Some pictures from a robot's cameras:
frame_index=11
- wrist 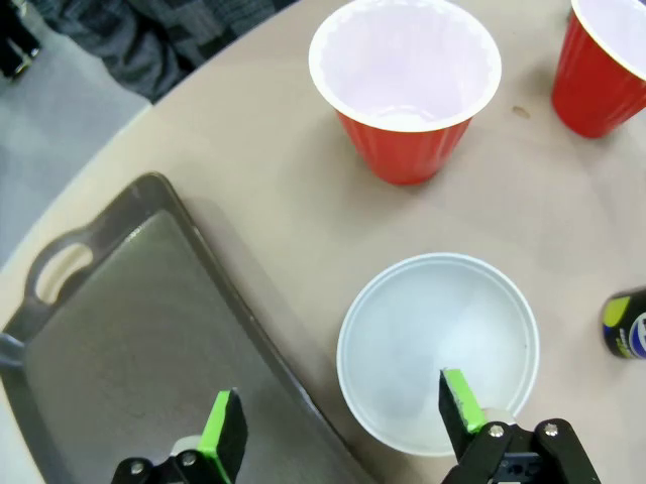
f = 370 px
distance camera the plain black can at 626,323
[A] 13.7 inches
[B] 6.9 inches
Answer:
[B]
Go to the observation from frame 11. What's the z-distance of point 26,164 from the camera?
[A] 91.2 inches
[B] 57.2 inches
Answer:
[B]
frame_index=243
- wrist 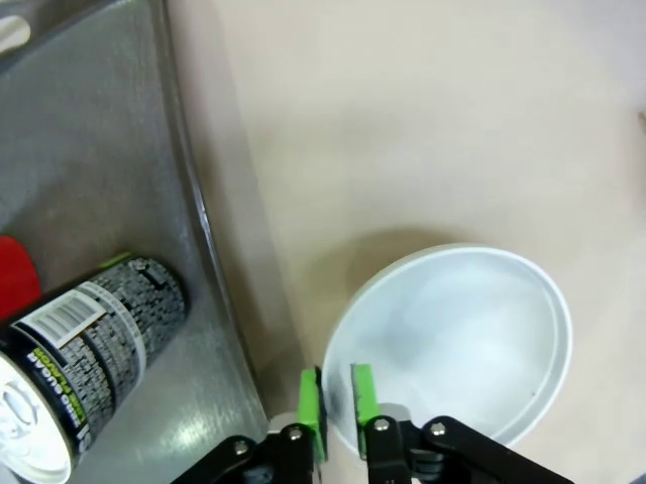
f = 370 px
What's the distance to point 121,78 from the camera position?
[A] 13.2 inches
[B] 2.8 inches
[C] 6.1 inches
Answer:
[C]
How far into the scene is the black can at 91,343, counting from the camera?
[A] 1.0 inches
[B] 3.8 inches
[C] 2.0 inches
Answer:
[B]
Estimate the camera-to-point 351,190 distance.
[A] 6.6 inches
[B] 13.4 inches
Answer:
[A]
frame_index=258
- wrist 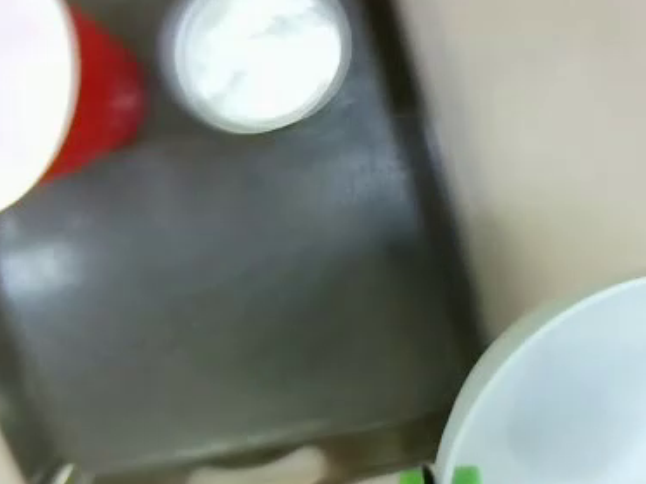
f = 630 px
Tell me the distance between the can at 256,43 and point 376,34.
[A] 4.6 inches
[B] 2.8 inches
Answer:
[A]
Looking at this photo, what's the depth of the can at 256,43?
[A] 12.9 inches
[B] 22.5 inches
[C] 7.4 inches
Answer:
[C]
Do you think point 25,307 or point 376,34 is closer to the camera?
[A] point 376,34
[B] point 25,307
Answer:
[A]
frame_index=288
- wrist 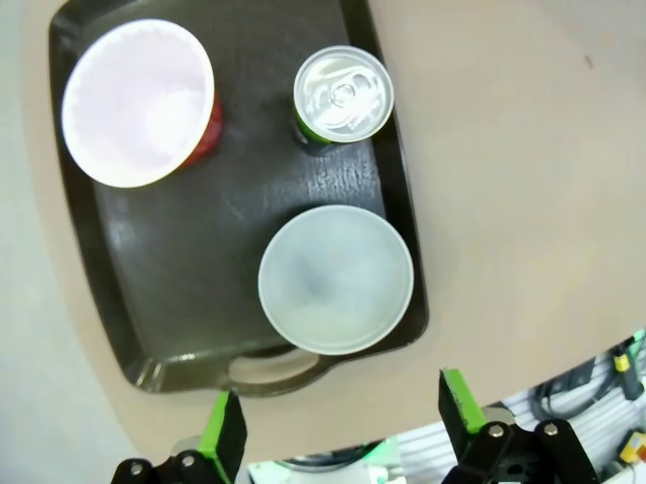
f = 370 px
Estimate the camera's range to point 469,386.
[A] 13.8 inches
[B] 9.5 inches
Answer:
[A]
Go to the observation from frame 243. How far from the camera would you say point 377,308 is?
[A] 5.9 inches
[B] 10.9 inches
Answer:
[A]
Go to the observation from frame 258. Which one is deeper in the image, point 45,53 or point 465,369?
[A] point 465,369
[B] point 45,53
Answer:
[A]
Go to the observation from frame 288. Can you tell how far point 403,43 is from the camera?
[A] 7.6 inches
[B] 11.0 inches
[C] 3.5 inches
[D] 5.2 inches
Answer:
[B]
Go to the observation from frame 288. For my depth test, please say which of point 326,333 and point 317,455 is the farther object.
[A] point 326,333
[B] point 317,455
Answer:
[B]
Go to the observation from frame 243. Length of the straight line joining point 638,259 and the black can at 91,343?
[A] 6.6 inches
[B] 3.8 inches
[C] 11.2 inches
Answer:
[C]
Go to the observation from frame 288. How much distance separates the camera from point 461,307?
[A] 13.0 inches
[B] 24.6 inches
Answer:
[A]
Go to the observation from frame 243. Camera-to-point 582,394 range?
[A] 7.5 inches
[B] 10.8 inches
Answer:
[A]
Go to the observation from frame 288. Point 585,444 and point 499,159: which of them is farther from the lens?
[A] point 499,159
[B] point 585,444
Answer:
[B]
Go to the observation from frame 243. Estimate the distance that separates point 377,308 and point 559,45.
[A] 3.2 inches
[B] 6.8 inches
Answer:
[B]
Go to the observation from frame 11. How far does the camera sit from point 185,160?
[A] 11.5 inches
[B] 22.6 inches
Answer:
[A]
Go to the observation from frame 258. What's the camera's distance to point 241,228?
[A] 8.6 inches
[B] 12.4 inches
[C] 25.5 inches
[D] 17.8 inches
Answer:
[B]
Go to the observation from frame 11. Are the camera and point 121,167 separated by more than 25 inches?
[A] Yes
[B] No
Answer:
[B]
